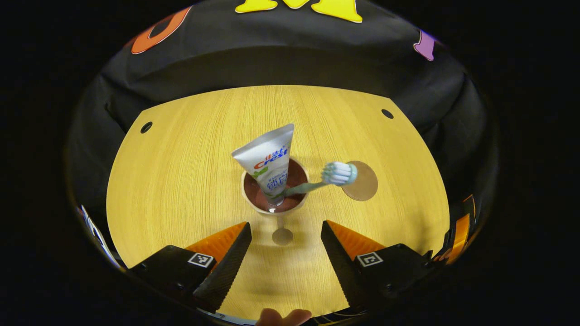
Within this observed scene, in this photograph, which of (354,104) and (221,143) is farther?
(354,104)

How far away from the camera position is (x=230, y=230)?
0.12 metres

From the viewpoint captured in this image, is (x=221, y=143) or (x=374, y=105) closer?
(x=221, y=143)

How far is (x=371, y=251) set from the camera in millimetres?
80

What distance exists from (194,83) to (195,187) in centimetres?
36.1

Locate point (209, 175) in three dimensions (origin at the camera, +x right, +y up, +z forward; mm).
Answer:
(-150, -19, 245)

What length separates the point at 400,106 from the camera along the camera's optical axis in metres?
0.46

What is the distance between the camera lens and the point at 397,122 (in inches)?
14.96

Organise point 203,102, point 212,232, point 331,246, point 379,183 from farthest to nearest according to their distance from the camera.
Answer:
point 203,102, point 379,183, point 212,232, point 331,246

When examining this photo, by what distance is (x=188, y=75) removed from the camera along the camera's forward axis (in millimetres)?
266

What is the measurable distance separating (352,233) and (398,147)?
35.2 centimetres

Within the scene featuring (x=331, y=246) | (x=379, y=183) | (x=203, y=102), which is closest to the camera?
(x=331, y=246)

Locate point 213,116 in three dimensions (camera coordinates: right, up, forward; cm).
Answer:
(-19.5, 14.8, 31.8)

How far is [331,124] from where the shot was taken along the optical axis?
0.33 meters

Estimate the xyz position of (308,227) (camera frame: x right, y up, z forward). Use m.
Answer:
(0.032, -0.114, 0.219)

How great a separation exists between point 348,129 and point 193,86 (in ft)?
1.58

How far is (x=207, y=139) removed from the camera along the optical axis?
28.3 centimetres

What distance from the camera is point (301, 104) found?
0.36 meters

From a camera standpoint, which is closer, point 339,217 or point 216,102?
point 339,217

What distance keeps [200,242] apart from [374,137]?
41.3 cm

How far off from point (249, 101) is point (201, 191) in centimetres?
29.3

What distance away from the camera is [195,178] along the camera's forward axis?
0.784 feet

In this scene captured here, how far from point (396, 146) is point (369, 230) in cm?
27.0
